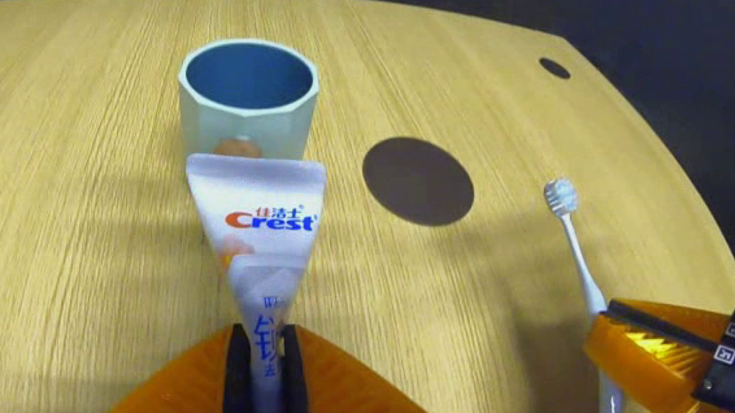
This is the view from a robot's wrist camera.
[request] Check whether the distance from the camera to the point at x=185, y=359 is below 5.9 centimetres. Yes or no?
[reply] No.
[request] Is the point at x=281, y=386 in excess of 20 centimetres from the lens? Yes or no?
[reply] No.
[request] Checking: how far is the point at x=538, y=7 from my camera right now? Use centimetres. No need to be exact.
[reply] Around 62 centimetres.
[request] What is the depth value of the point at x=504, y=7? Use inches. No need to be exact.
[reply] Around 24 inches.
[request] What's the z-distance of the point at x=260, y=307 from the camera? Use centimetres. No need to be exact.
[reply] Around 13 centimetres.
